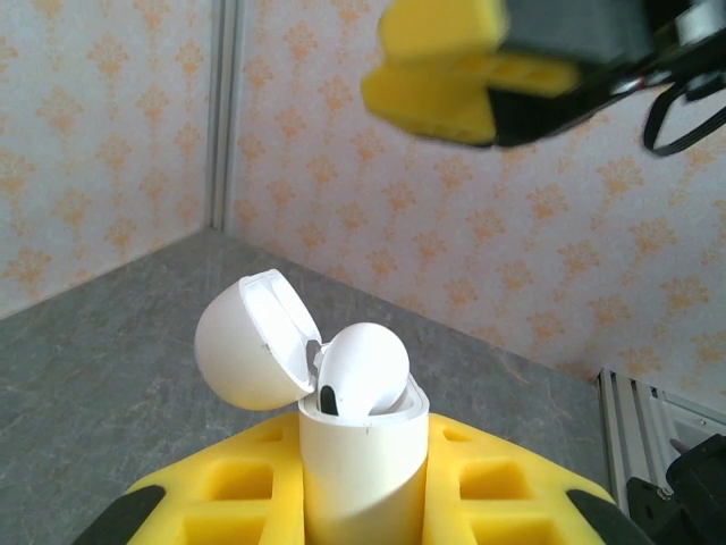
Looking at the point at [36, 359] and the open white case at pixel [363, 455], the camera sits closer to the open white case at pixel [363, 455].
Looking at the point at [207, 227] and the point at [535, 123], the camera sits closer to the point at [535, 123].
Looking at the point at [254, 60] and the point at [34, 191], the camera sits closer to the point at [34, 191].
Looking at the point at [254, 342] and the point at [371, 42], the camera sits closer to the point at [254, 342].
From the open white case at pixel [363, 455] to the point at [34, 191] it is 62.8 centimetres.
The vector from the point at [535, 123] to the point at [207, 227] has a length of 72.8 centimetres.
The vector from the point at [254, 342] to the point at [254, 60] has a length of 76.1 centimetres.
